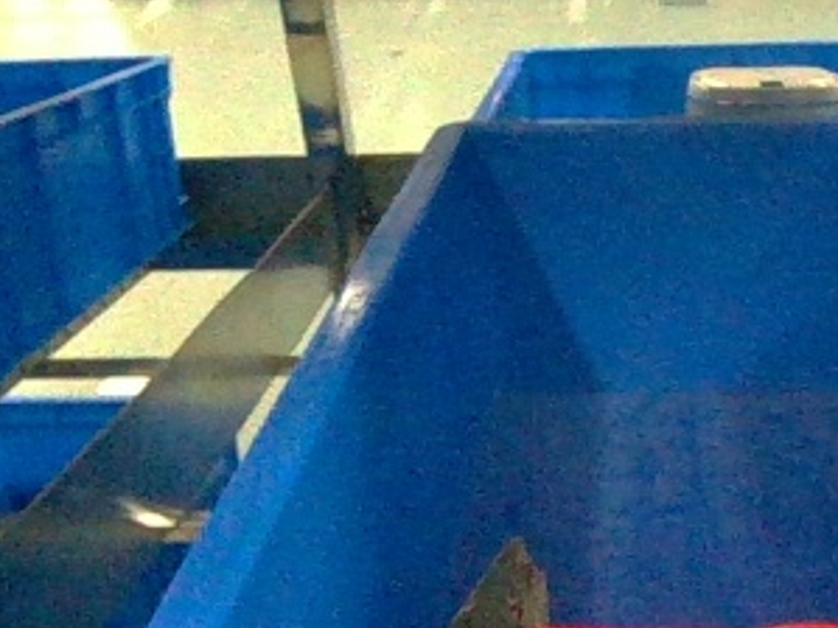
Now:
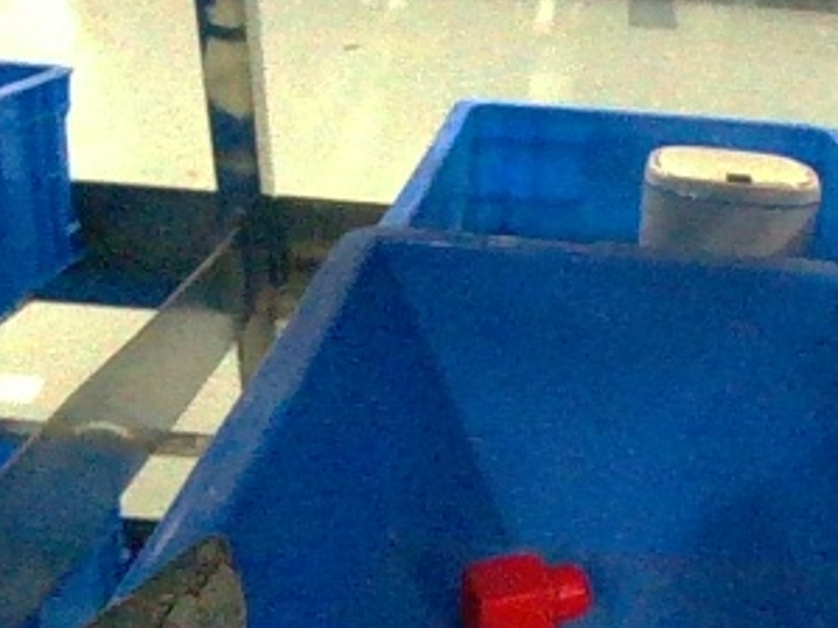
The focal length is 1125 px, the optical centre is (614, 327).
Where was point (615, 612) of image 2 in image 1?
[695, 430]
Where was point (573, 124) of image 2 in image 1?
[618, 63]
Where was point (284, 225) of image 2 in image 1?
[367, 181]
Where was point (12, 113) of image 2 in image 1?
[128, 95]
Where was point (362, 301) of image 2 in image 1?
[459, 172]
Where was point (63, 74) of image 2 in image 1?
[163, 61]
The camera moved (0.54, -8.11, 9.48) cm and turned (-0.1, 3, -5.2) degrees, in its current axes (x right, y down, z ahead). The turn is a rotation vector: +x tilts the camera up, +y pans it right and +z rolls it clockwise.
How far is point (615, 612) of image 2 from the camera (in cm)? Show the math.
In image 1: (695, 430)
Lens distortion: small
Without the rotation = (695, 430) rotated by (0.1, -3, 5.2) degrees = (626, 432)
Shift in y = 432 - 612 = -180 px
Pixels from centre = 432 - 327 = 105 px
Depth = (focal length · move down - pixels from centre · move ahead) / shift = (1125 · (-8.11) - 105 · 9.48) / (-180) = (-9123.75 - 995.4) / (-180) = -10119.15 / (-180) = 56.2 cm
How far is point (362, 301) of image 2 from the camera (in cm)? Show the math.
In image 1: (459, 172)
Lens distortion: small
Without the rotation = (459, 172) rotated by (0.1, -3, 5.2) degrees = (413, 152)
Shift in y = 152 - 301 = -149 px
Pixels from centre = 152 - 327 = -175 px
Depth = (focal length · move down - pixels from centre · move ahead) / shift = (1125 · (-8.11) - (-175) · 9.48) / (-149) = (-9123.75 - (-1659)) / (-149) = -7464.75 / (-149) = 50.1 cm
